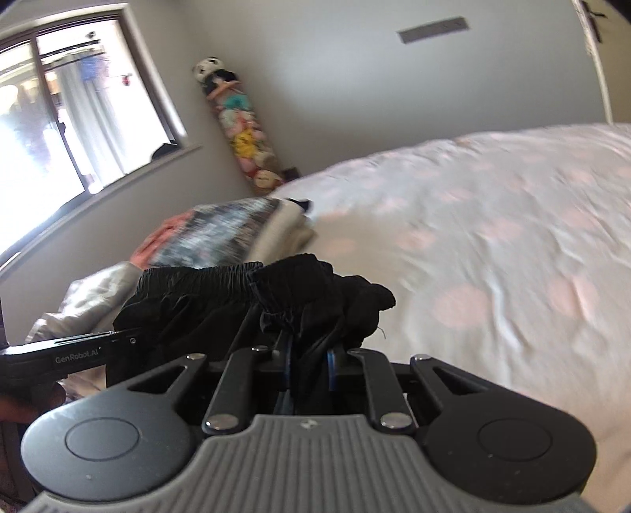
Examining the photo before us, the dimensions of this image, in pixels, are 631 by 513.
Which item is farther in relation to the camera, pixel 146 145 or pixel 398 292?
pixel 146 145

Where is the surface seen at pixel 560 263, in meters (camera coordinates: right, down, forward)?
(0.329, -0.003, 0.285)

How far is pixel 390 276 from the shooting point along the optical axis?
43.0 cm

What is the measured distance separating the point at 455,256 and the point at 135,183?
1.68m

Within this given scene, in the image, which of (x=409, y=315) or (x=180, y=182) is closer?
(x=409, y=315)

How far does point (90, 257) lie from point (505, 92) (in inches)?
95.84

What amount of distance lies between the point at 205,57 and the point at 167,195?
1244 mm

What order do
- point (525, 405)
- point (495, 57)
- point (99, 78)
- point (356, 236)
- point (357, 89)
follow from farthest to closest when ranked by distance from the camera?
point (99, 78) > point (357, 89) > point (495, 57) > point (356, 236) > point (525, 405)

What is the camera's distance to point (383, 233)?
0.55m

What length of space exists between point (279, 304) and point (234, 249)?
0.37m

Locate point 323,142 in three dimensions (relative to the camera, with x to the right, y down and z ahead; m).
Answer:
(0.088, -0.860, 1.941)

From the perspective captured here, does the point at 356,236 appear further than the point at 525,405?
Yes

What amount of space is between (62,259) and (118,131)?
1.91m

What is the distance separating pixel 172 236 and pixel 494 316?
618mm

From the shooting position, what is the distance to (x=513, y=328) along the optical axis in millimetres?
258

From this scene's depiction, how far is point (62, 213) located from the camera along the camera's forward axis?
111.3 cm

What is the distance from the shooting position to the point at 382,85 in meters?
1.54

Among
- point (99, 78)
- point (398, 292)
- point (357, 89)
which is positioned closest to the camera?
point (398, 292)

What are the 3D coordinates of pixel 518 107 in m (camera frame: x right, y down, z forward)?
(1.190, -0.907, 1.203)

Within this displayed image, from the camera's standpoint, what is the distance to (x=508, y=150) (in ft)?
2.15

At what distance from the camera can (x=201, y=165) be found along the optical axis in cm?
185.9

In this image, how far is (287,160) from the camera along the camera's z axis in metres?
2.15

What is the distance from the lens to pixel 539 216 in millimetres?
379
